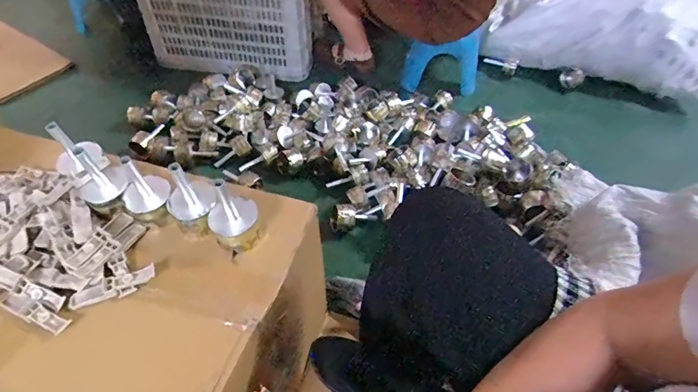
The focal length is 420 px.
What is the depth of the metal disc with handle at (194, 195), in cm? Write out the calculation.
Opposite edges: (180, 165), (181, 230)
Actual span ≈ 8.2 cm
Apparent span = √((181 − 180)² + (230 − 165)²) = 65 px
Distance = focal length × actual span / apparent span = 420 × 8.2 / 65 = 53.0 cm
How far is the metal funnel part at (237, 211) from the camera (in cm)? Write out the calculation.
Opposite edges: (224, 181), (224, 248)
Actual span ≈ 8.1 cm
Apparent span = 248 − 181 = 67 px
Distance = focal length × actual span / apparent span = 420 × 8.1 / 67 = 50.8 cm
